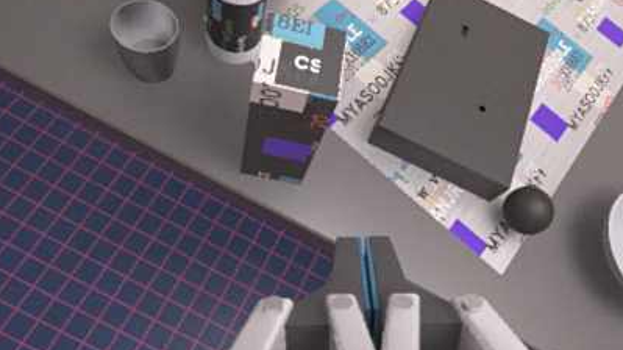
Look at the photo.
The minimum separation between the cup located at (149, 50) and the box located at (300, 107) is 67 mm.
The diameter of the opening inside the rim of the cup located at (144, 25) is 43 mm.
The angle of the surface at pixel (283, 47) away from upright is 90°.
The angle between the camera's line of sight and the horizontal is 65°.
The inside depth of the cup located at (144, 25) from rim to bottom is 40 mm.
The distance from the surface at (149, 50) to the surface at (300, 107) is 135 mm.
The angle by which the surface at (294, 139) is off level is 90°.
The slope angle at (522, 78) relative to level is 0°.
